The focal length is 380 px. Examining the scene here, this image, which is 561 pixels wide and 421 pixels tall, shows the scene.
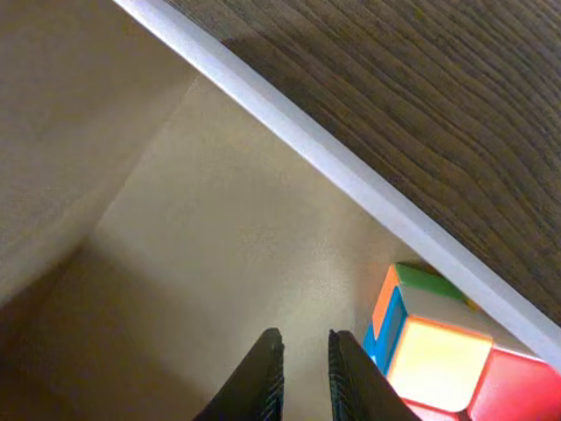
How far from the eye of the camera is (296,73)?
5.80 inches

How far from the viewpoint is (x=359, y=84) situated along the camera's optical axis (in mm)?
143

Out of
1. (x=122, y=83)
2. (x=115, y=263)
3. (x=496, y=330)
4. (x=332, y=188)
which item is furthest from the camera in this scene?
(x=115, y=263)

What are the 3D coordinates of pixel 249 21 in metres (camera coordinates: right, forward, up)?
(-0.012, 0.149, 0.074)

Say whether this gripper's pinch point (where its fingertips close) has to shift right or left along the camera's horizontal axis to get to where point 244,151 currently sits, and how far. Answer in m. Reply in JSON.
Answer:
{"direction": "left", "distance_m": 0.021}

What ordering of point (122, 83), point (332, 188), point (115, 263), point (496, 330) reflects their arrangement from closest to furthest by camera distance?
point (496, 330) < point (122, 83) < point (332, 188) < point (115, 263)

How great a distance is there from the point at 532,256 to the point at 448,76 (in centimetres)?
7.8

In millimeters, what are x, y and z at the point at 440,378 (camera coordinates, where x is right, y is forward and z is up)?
(44, 100, -46)

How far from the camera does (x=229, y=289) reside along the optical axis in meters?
0.168

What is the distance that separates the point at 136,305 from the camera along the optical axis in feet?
0.587

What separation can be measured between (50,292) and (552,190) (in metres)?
0.222

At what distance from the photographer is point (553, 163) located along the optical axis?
0.134 meters

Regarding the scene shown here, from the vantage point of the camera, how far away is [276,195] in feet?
0.514

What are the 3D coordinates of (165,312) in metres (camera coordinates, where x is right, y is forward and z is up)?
(-0.052, 0.177, -0.047)

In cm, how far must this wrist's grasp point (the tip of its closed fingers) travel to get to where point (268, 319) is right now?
7.5

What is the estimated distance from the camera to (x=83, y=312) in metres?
0.185

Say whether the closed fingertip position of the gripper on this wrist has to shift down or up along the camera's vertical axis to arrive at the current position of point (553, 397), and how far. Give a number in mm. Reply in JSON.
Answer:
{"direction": "down", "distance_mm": 17}

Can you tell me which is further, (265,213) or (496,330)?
(265,213)

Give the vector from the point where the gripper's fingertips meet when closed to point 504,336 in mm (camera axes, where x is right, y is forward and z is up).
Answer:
(55, 6, -1)

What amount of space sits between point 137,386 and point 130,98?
5.31 inches

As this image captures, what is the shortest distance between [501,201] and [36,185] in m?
0.166

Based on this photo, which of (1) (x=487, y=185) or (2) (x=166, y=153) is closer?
(1) (x=487, y=185)

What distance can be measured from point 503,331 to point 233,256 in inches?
4.14

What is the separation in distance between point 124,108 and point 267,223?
0.068 meters

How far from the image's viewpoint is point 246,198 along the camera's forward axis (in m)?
0.159

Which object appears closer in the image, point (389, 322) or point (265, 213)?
point (389, 322)

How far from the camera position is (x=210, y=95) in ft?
0.509
